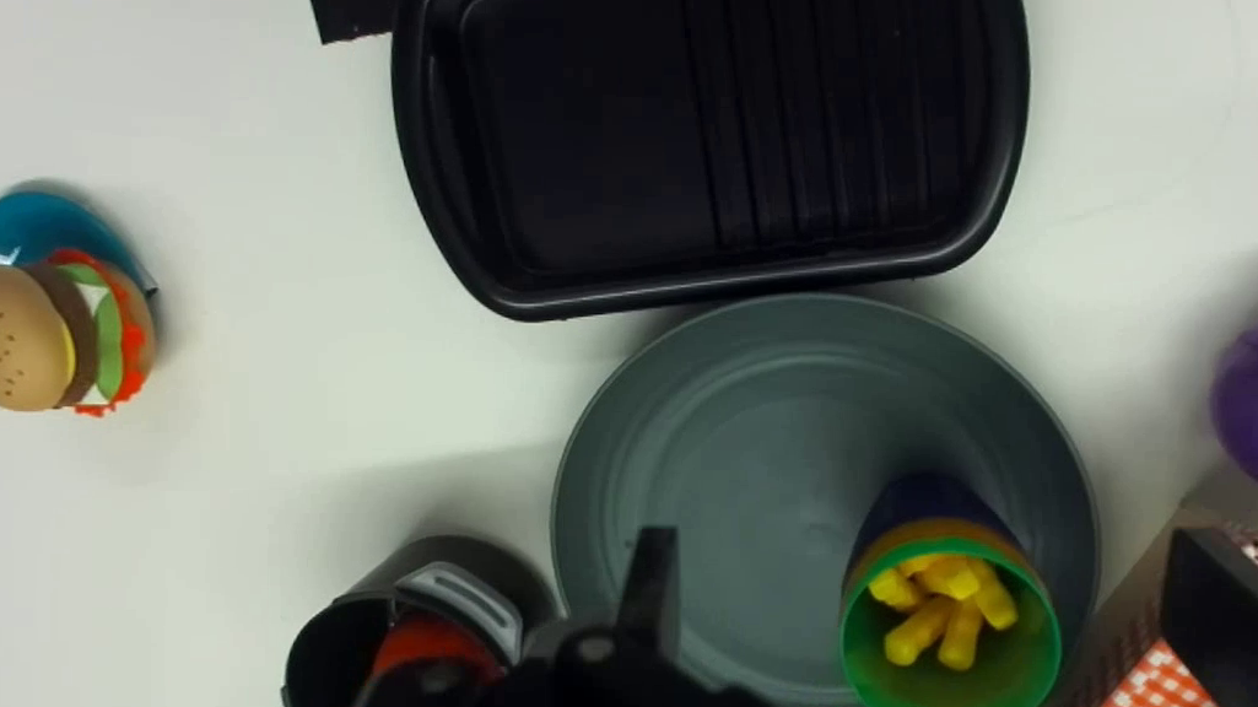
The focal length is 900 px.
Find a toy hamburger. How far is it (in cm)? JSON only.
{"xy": [55, 334], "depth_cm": 40.0}
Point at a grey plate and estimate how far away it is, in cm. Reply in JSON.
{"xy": [808, 395], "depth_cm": 41.5}
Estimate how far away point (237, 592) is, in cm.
51.0
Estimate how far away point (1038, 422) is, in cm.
37.9
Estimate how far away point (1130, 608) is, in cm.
40.3
